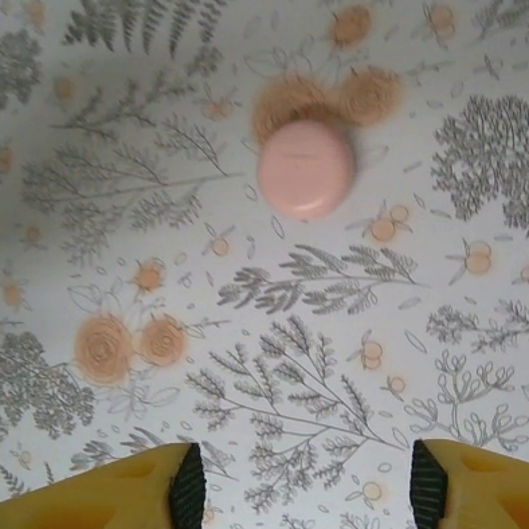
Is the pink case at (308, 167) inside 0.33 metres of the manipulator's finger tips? yes
